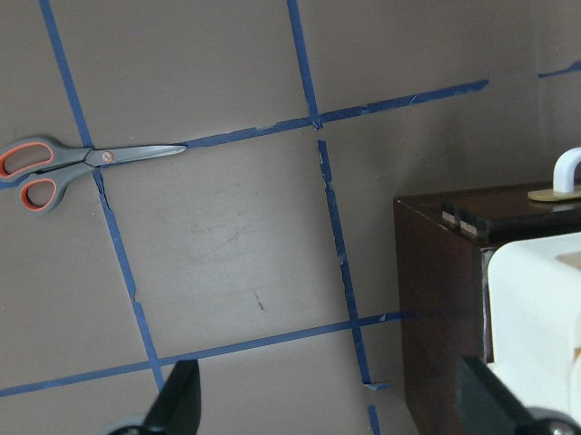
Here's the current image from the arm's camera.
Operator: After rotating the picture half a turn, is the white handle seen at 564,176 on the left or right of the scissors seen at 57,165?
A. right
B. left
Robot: B
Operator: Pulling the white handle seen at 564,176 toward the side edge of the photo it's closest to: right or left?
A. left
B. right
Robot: B
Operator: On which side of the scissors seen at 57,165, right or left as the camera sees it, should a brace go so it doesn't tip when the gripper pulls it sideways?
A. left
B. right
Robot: B
